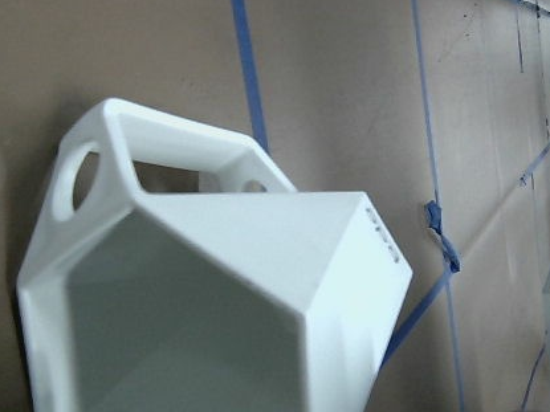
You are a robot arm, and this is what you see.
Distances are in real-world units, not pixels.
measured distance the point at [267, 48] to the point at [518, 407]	24.0 inches
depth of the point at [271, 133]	10.2 inches
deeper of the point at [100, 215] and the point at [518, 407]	The point at [518, 407]
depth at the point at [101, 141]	5.8 inches
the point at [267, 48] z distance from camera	10.2 inches
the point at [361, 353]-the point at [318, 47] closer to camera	The point at [361, 353]
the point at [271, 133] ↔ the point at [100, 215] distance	5.4 inches
